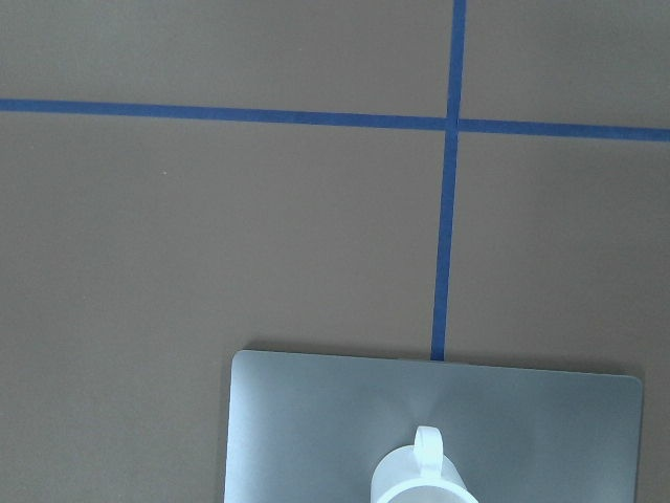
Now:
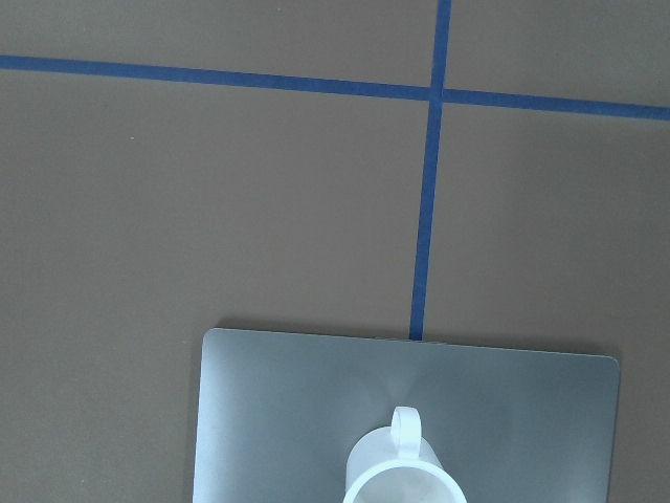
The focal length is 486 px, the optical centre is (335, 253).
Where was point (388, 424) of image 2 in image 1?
[412, 443]
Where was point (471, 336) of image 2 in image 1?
[492, 357]
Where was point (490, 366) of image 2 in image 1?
[511, 386]
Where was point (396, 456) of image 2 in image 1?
[419, 475]
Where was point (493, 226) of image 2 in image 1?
[511, 249]
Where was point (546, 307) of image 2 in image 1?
[566, 328]
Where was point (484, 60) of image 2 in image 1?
[498, 89]
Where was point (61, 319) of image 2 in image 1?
[101, 341]
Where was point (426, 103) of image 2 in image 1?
[442, 132]
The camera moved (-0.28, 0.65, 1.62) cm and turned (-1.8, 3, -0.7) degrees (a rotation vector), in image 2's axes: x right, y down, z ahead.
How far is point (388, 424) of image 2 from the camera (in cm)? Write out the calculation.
Match in image 1: (412, 443)
Lens distortion: small
With the camera's turn undone = (412, 443) rotated by (1.8, -3, 0.7) degrees = (383, 425)
Shift in x = 383 - 388 = -5 px, too small to triangulate
Depth by eye ≈ 35.8 cm
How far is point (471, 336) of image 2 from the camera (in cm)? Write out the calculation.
Match in image 1: (492, 357)
Lens distortion: small
With the camera's turn undone = (492, 357) rotated by (1.8, -3, 0.7) degrees = (462, 341)
Shift in x = 462 - 471 = -9 px, too small to triangulate
Depth by eye ≈ 36.6 cm
